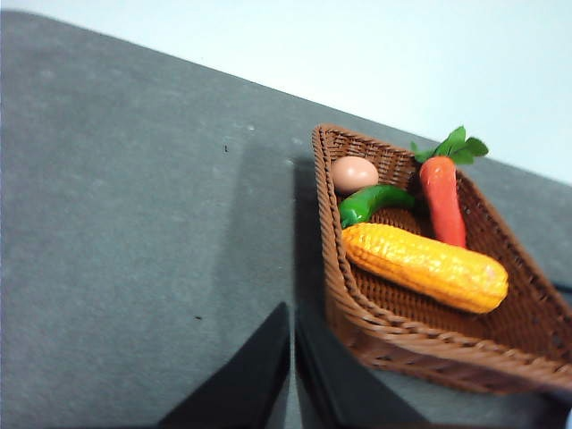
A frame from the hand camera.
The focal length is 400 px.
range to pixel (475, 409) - 11 inches.
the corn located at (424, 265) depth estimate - 12 inches.
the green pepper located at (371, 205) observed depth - 15 inches.
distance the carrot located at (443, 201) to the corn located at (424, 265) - 5 inches.
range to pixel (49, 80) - 18 inches.
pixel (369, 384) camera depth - 3 inches.
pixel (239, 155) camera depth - 18 inches.
